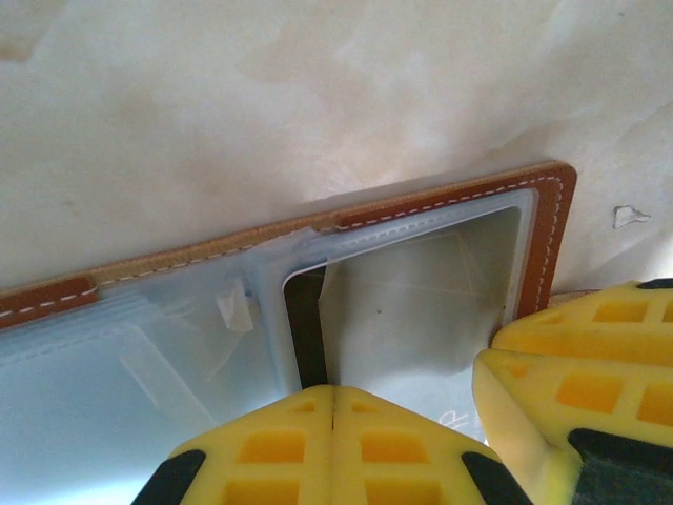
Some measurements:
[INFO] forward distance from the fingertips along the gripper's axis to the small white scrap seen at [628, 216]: 4 centimeters
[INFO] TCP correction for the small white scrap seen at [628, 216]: 8 centimeters right; 3 centimeters up
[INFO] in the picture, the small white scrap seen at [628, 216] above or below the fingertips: above
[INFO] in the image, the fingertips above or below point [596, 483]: above
